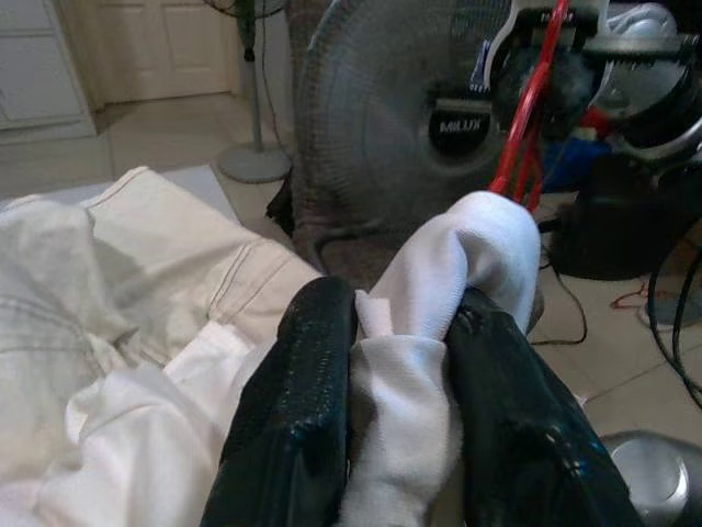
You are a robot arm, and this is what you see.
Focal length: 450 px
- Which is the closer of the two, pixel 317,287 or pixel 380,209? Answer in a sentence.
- Pixel 317,287 is nearer.
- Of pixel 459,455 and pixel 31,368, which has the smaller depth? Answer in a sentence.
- Pixel 459,455 is closest.
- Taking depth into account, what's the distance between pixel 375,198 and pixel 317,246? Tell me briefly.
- 7.0 inches
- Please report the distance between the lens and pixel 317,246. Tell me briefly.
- Around 36.2 inches.
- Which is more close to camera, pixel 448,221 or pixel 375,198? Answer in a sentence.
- Pixel 448,221 is the nearer one.
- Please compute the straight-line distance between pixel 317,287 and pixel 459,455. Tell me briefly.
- Around 1.5 inches, point to point.
